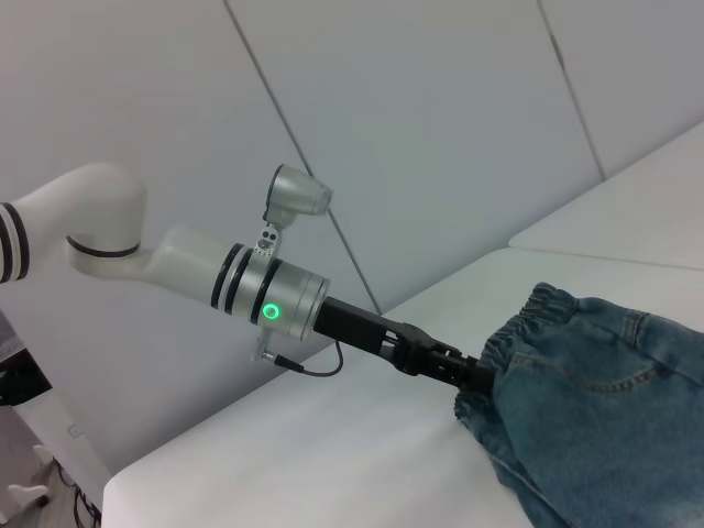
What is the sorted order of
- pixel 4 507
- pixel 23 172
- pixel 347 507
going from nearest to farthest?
pixel 347 507 → pixel 23 172 → pixel 4 507

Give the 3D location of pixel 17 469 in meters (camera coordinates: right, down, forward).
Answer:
(-1.309, 0.779, 2.573)

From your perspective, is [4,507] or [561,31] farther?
[4,507]

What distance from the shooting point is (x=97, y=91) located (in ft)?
2.34

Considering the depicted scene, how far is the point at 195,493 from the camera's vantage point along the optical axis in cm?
64.2

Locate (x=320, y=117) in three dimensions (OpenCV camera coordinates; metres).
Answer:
(-0.045, -0.173, 0.777)

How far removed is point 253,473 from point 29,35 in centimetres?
49.5

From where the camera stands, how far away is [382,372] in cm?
69.7

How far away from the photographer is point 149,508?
659 millimetres

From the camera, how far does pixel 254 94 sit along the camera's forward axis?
0.75 metres

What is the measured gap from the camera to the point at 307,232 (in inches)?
31.58

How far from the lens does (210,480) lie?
0.66 m

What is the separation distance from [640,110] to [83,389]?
0.78 m

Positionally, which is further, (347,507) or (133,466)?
(133,466)

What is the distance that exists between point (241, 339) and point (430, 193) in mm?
296

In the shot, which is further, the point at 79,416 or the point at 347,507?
the point at 79,416

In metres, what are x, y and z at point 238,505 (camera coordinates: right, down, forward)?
(-0.105, 0.208, 0.582)

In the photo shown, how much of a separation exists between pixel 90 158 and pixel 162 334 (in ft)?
0.70

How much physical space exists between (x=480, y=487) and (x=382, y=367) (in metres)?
0.27

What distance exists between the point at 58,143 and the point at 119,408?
0.31 metres

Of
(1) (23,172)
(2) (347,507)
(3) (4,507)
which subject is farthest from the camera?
(3) (4,507)

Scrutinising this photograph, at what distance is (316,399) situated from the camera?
0.71m

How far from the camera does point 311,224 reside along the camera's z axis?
80.1 centimetres
